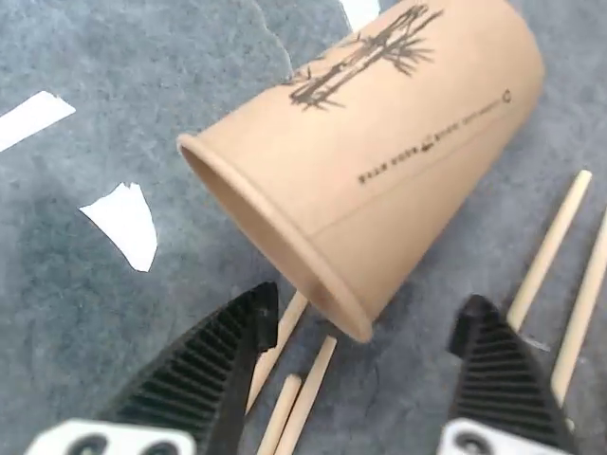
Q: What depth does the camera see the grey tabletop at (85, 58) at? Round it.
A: About 17 cm.
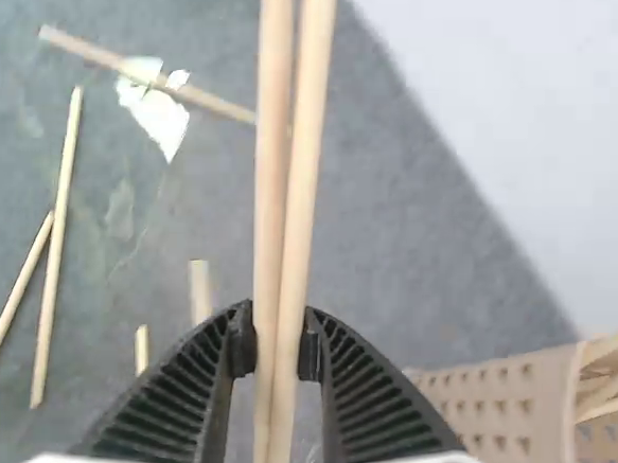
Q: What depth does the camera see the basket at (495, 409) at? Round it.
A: About 23 cm.
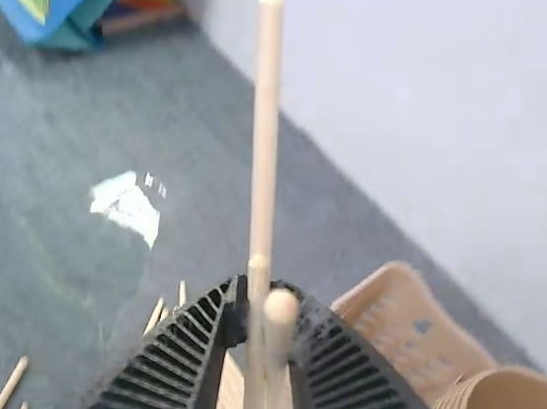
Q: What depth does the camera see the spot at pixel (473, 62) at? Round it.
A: About 36 cm.
